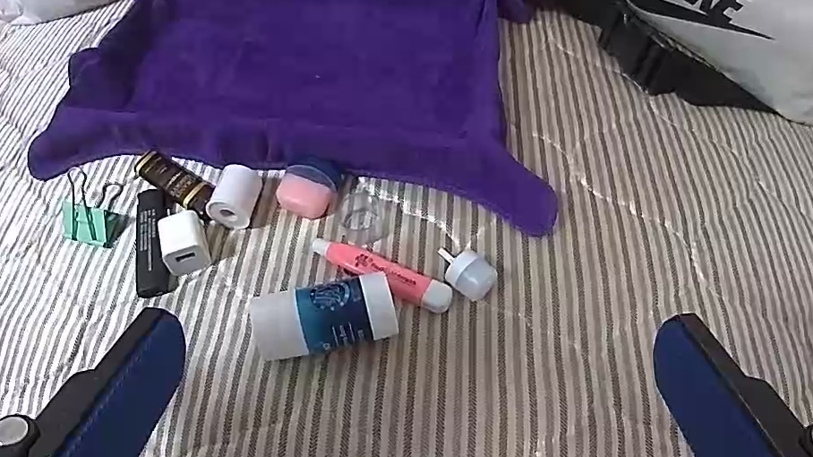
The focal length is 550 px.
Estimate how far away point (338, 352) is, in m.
0.287
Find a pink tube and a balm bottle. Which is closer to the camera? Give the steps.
Pink tube: at (406, 281), depth ~ 30.5 cm
Balm bottle: at (302, 322), depth ~ 26.4 cm
Depths: 26.4 < 30.5
Closer: balm bottle
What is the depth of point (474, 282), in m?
0.296
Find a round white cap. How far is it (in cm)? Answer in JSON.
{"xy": [471, 273], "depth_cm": 29.7}
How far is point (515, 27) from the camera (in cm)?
47.7
